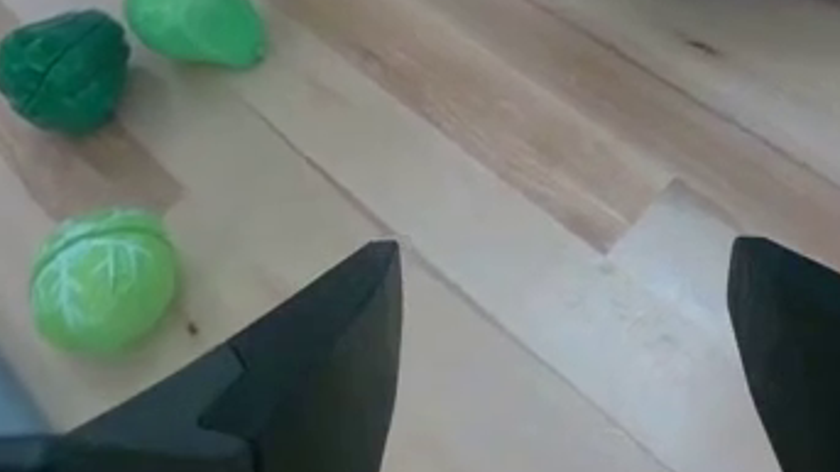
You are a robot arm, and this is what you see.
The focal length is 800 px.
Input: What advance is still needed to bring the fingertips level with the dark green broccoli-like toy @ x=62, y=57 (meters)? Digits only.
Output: 0.216
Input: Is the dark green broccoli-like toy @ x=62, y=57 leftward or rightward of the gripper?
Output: left
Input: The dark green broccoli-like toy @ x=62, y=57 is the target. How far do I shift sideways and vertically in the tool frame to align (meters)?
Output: 0.186 left; 0.029 down
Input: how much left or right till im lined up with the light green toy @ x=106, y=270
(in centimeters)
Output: 14.0 left
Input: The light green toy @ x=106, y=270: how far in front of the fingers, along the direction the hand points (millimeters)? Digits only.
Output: 136
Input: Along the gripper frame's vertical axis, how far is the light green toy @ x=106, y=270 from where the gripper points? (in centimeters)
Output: 8.1 down
